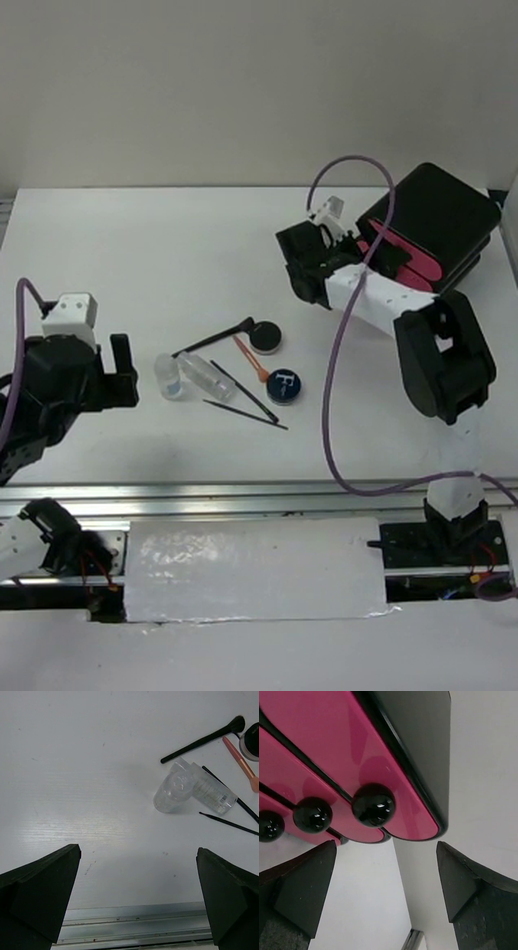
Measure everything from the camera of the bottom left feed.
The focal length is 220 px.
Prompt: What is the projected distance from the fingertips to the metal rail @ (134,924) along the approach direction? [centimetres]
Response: 2.3 centimetres

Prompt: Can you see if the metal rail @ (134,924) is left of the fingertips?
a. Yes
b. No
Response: a

